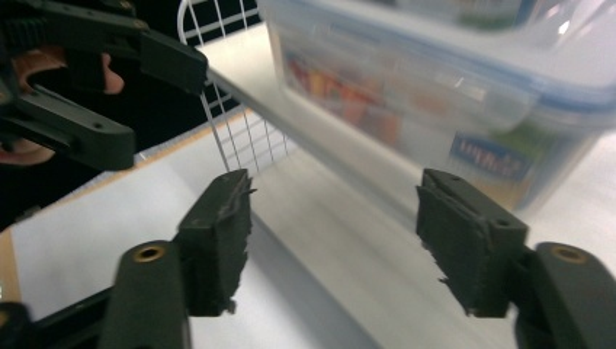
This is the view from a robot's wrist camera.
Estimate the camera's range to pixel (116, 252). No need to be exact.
39 centimetres.
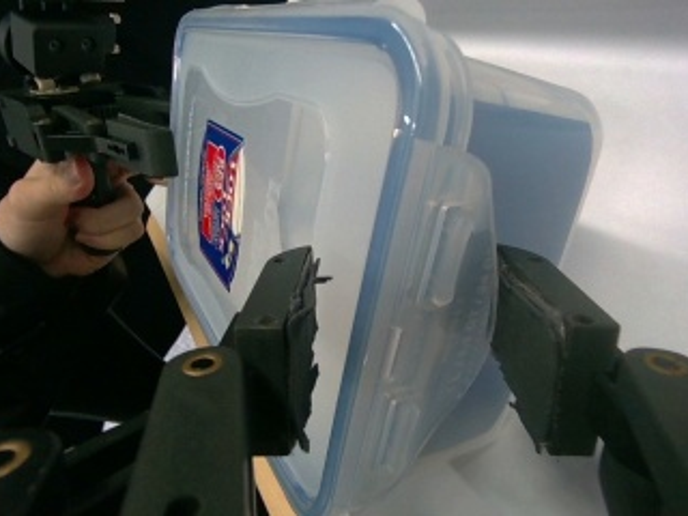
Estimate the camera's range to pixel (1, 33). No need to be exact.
27 centimetres.
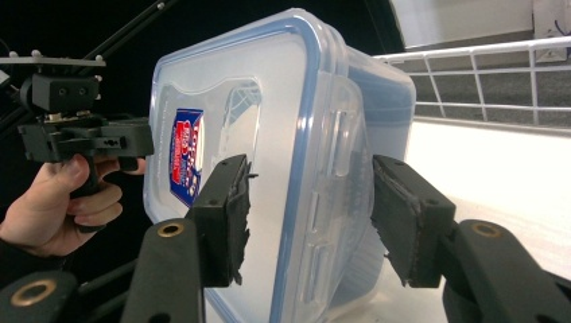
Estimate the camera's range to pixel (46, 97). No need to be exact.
25 centimetres.
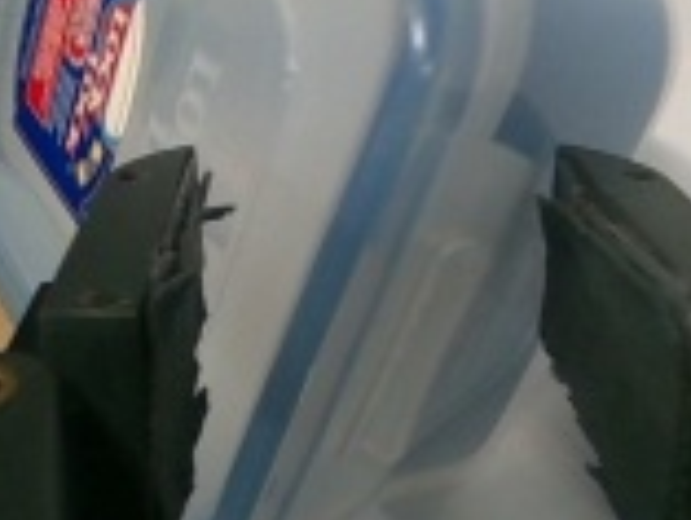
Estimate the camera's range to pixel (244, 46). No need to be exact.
10 centimetres.
